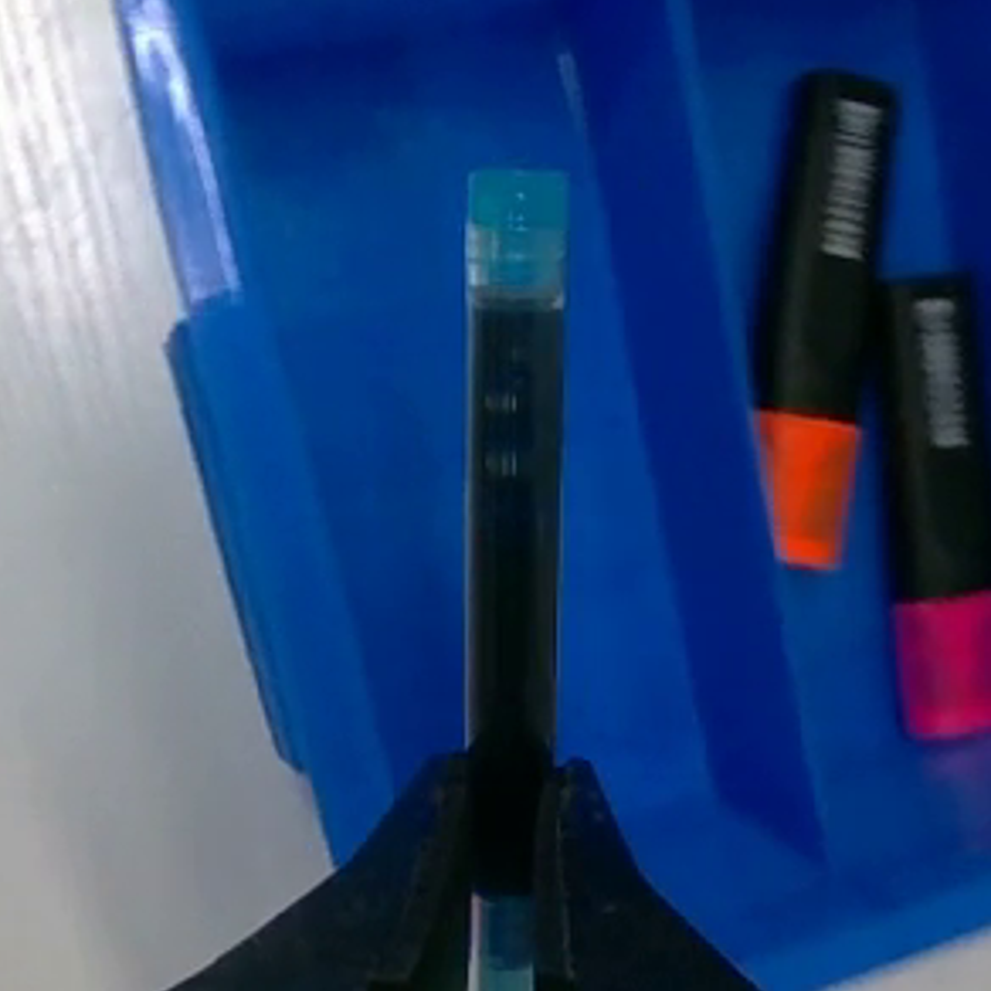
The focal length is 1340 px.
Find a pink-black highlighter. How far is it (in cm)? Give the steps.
Position in the image: (941, 503)
Opposite edges: (930, 280), (957, 737)
Apparent size = √((957 - 930)² + (737 - 280)²) = 458 px
Real size ≈ 10.4 cm
Distance = focal length × real size / apparent size = 1340 × 10.4 / 458 = 30.4 cm
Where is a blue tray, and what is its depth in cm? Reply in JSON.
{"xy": [388, 5], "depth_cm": 24.2}
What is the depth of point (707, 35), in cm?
28.4
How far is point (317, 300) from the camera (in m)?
0.270
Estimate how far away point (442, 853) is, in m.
0.112
